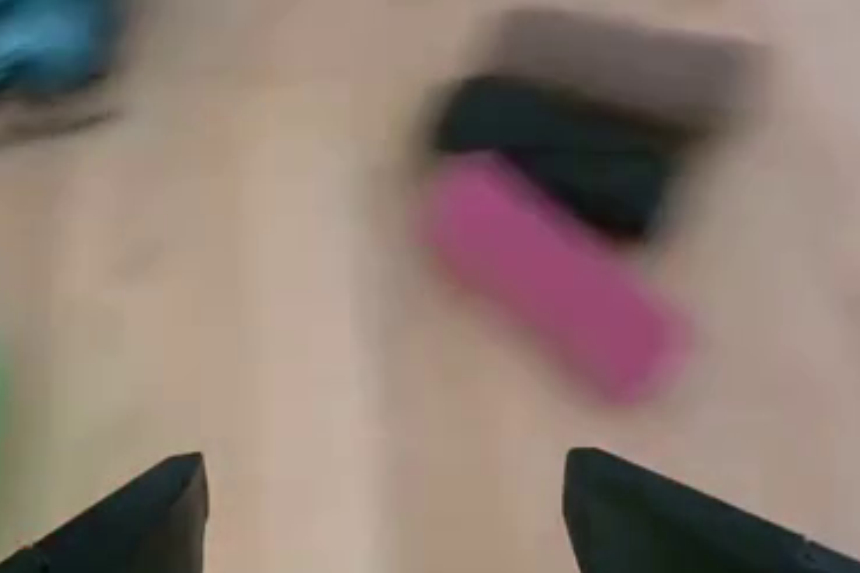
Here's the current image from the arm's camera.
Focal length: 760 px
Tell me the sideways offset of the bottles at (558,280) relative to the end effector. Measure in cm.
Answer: About 7.4 centimetres right, I think.
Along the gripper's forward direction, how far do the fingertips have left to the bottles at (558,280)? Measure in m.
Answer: About 0.163 metres along the axis.
